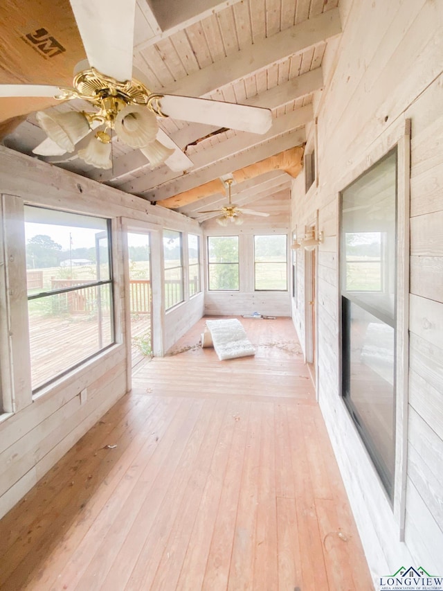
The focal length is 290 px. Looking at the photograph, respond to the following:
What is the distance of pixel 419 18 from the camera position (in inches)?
37.9

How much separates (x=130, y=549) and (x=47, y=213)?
95.8 inches

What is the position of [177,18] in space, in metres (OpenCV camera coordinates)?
(-0.22, -1.36, 1.45)

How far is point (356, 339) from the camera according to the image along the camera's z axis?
187cm

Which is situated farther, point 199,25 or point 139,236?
point 139,236

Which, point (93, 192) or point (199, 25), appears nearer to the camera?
point (199, 25)

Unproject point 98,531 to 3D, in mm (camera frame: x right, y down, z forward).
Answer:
(-758, 1456, 1809)

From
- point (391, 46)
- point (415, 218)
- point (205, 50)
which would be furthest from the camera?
point (205, 50)

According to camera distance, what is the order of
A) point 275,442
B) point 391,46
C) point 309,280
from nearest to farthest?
point 391,46
point 275,442
point 309,280

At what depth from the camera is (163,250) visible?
485 centimetres

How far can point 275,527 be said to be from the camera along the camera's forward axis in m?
1.81

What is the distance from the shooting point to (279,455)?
8.07 ft

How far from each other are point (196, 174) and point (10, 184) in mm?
2660

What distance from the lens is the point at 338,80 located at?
2.10 meters

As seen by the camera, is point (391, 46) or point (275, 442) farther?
point (275, 442)

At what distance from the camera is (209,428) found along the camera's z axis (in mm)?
2857

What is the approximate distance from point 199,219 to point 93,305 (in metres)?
4.57

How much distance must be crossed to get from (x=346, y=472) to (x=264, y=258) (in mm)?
6167

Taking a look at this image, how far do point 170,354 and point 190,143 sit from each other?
3370mm

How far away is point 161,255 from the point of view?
4766mm

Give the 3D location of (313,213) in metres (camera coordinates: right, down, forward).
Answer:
(1.06, -0.95, 3.40)

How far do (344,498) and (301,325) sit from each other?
333 cm

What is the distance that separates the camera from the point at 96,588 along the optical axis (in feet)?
4.89
